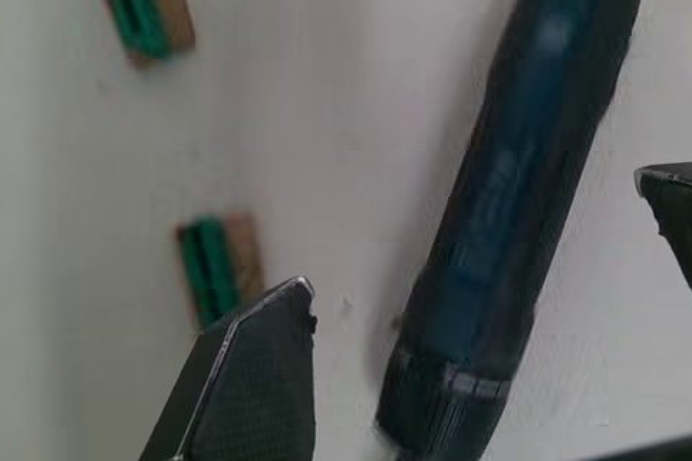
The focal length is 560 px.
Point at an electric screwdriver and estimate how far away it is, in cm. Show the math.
Pixel: (468, 316)
Edges: (449, 196), (559, 234)
Size in pixels = √((559 − 449)² + (234 − 196)²) = 116 px
Real size ≈ 3.1 cm
Depth = focal length × real size / size in pixels = 560 × 3.1 / 116 = 15.0 cm
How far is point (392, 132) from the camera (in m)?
0.171
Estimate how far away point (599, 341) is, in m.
0.170
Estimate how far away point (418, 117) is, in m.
0.171
